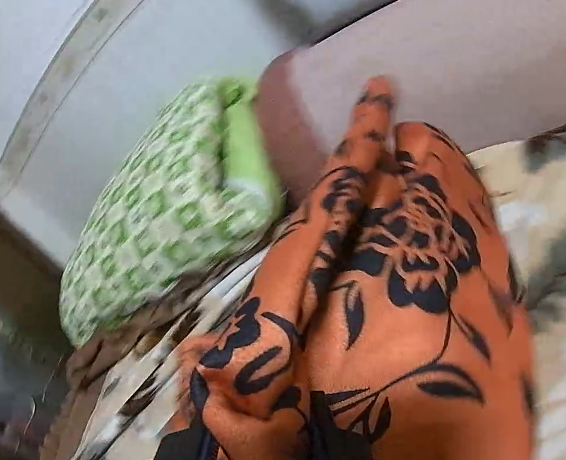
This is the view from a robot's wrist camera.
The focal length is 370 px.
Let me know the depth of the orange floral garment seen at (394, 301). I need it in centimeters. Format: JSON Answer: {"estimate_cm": 12.8}
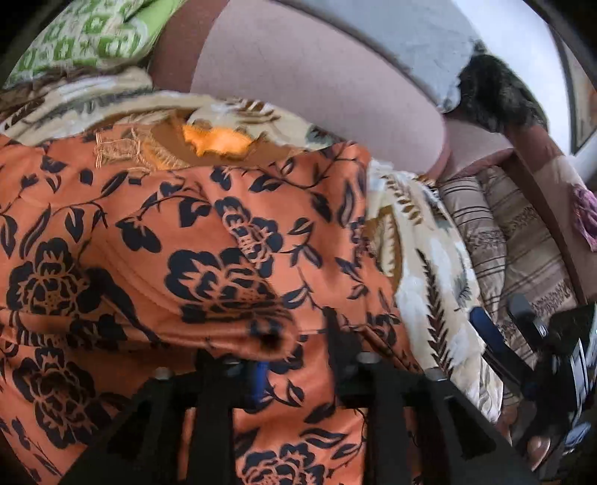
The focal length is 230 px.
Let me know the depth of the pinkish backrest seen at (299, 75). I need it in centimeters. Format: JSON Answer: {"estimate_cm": 30.7}
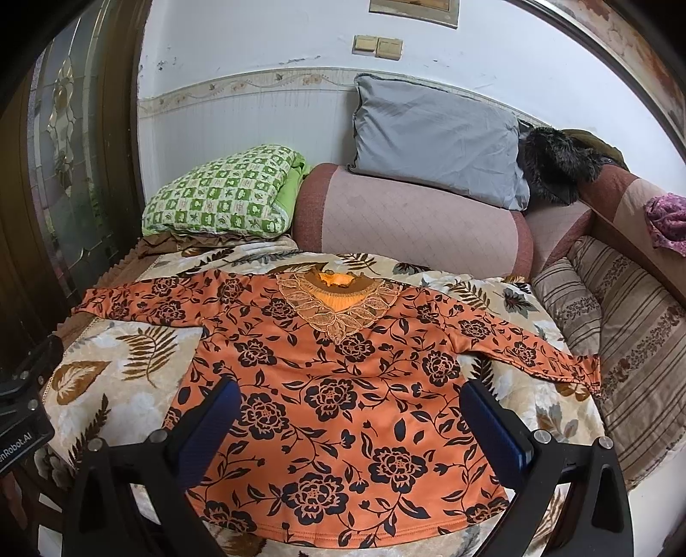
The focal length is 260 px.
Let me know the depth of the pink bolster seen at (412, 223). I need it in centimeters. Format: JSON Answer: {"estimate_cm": 72.1}
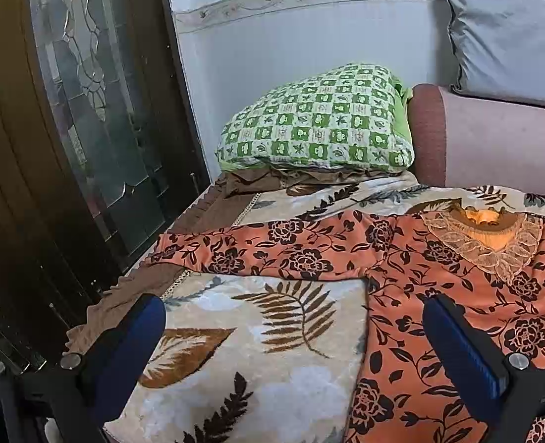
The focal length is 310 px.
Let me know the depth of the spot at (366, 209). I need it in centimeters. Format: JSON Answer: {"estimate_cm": 62.6}
